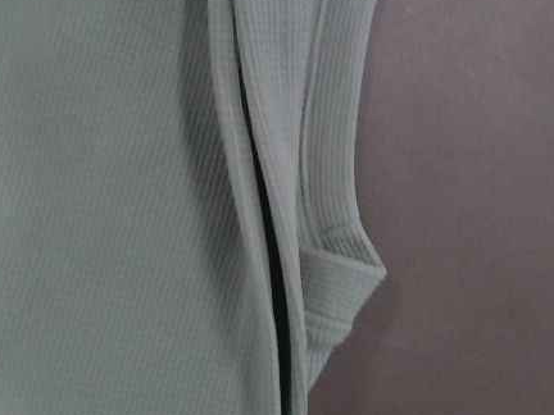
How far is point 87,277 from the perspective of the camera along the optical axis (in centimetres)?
17.5

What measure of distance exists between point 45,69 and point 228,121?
2.28 inches

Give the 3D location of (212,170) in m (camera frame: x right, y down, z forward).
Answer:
(-0.020, -0.011, 0.181)

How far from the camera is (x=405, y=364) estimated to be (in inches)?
7.50

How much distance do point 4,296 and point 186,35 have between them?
0.314 feet

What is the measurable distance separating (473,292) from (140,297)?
0.10 metres

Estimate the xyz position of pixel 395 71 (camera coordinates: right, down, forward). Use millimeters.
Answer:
(38, -44, 192)

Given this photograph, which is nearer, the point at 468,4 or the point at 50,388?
the point at 50,388

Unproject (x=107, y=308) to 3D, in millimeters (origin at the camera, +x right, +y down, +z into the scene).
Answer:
(-51, 30, 176)

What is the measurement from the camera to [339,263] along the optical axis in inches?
7.07

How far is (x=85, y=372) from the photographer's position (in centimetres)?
17.6

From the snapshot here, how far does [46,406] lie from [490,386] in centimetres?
13.8

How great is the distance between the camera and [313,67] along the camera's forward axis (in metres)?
0.19

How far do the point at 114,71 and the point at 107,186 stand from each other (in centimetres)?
3.5

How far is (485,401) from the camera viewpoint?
7.59 inches

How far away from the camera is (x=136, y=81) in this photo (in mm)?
178

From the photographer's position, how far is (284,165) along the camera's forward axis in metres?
0.18

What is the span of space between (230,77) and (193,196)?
3.8cm

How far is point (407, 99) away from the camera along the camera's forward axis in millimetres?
192
